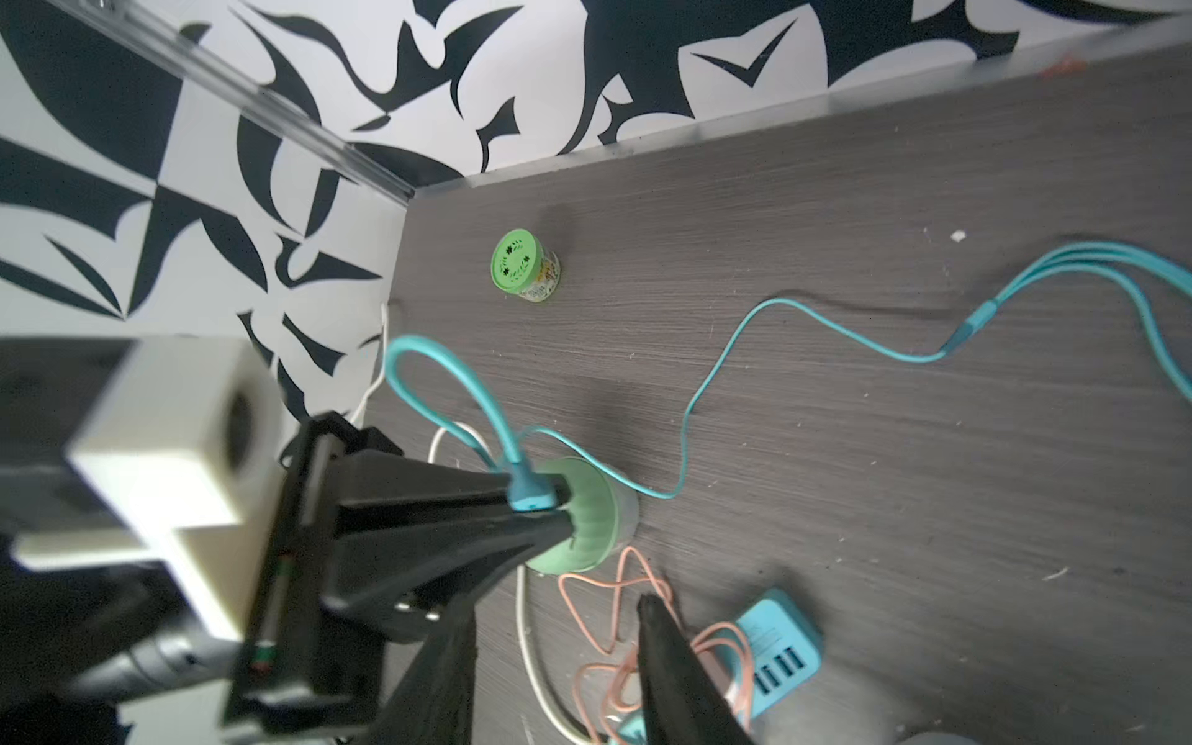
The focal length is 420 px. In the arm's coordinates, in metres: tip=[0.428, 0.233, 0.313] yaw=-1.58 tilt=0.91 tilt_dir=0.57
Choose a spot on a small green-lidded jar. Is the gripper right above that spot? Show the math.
Small green-lidded jar: at (524, 266)
Going straight down, the gripper lands at: (790, 529)
Offset right in the image ≈ -0.229 m
Offset up in the image ≈ 0.250 m
Image right, in the arm's axes = (cos(yaw), sin(yaw)) = (cos(-1.58), sin(-1.58)) = (-0.009, -1.000)
Image up, in the arm's axes = (-sin(yaw), cos(yaw)) = (1.000, -0.009)
Move = offset right × image right + offset up × image up = -0.229 × (-0.009, -1.000) + 0.250 × (1.000, -0.009) = (0.252, 0.227) m
Target = tip + move = (0.428, 0.233) + (0.252, 0.227) = (0.680, 0.460) m
Length of the move = √(0.252² + 0.227²) = 0.339 m
Lined up (within 0.02 m)? 0.339 ≥ 0.02, so no
